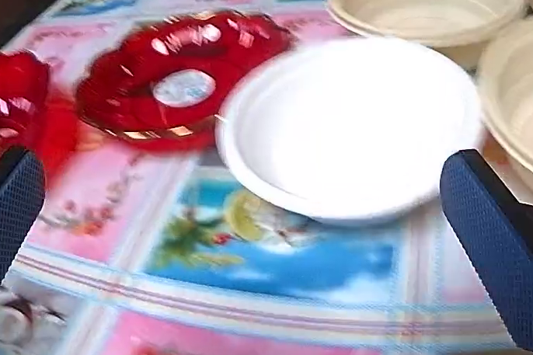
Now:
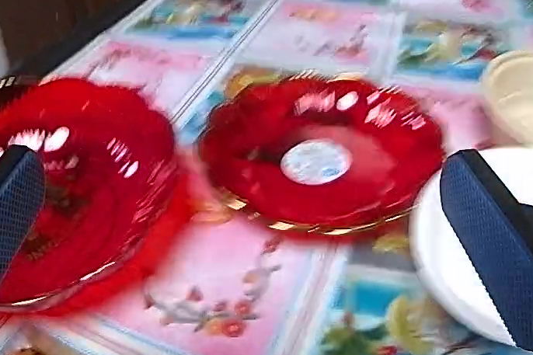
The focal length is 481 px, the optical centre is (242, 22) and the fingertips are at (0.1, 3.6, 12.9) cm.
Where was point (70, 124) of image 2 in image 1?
out of view
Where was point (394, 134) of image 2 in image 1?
[250, 53]
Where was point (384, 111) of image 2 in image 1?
[245, 35]
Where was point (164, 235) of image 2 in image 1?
[53, 164]
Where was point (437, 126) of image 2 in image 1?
[286, 39]
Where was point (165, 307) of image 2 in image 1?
[46, 218]
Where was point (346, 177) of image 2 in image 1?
[211, 97]
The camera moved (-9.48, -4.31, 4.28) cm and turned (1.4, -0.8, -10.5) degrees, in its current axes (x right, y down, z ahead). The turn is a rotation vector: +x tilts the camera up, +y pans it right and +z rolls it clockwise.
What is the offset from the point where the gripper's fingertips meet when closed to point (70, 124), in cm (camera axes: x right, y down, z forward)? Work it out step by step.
Match in image 1: out of view, so can't triangulate
Estimated depth ≈ 31.4 cm
Right of the camera ≈ -12.0 cm
Down from the camera ≈ 7.1 cm
Offset = (right, down, depth) − fingertips = (-12.0, 7.1, 31.4) − (0.1, 3.6, 12.9) = (-12.1, 3.5, 18.5) cm
Between the fingers? no
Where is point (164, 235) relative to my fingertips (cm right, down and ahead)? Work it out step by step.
Match in image 1: (53, 164)
Lens distortion: too large to triangulate
Estimated depth ≈ 25.5 cm
Right of the camera ≈ -4.5 cm
Down from the camera ≈ 12.2 cm
Offset = (right, down, depth) − fingertips = (-4.5, 12.2, 25.5) − (0.1, 3.6, 12.9) = (-4.6, 8.6, 12.6) cm
Between the fingers? no
